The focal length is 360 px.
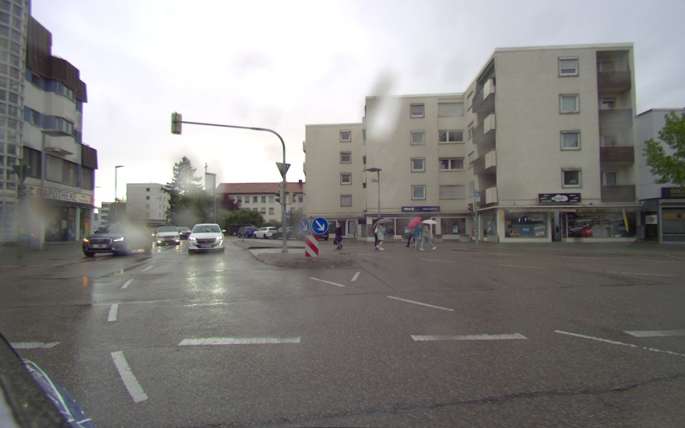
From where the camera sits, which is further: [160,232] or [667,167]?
[160,232]

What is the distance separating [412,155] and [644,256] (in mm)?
23703

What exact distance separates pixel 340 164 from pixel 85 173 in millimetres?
27578

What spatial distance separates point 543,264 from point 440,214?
24717 millimetres

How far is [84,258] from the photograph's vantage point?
13852mm

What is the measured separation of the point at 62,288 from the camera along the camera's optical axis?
7720mm

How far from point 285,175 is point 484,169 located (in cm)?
2032

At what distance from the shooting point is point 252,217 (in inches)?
2522

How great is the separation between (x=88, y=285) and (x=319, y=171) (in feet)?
128

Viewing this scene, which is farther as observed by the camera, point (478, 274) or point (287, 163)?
point (287, 163)

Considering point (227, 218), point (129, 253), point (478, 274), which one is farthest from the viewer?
point (227, 218)

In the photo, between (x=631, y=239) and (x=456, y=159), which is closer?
(x=631, y=239)

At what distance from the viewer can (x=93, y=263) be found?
39.6ft

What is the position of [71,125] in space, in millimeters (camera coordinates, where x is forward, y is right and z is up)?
(30927, -23129, 7427)

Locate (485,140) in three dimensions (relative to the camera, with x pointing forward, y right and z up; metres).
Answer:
(31.67, 13.16, 6.23)

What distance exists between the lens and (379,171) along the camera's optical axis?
3653 cm

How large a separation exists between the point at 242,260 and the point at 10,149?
2099cm

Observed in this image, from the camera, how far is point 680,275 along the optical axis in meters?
9.16

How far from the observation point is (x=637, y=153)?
26.0 m

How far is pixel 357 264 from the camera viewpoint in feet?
38.6

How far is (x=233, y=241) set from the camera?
90.3 ft

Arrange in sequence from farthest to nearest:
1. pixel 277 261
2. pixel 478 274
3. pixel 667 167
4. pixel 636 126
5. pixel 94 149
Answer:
pixel 94 149 > pixel 636 126 > pixel 667 167 > pixel 277 261 > pixel 478 274

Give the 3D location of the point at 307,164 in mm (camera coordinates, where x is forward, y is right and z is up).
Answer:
(46501, -3964, 6142)
